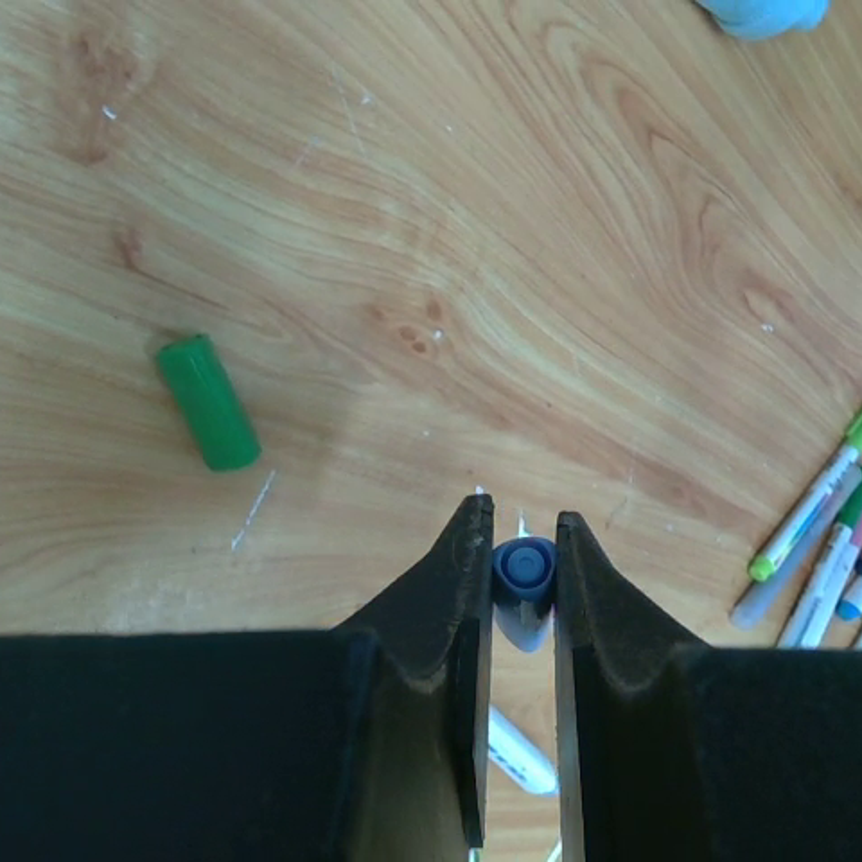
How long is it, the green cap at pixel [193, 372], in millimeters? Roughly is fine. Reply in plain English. close to 31 millimeters
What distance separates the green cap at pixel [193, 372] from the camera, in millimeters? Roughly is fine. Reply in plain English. Close to 152 millimeters.
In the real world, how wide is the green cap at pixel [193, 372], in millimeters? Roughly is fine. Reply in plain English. Something like 12 millimeters.
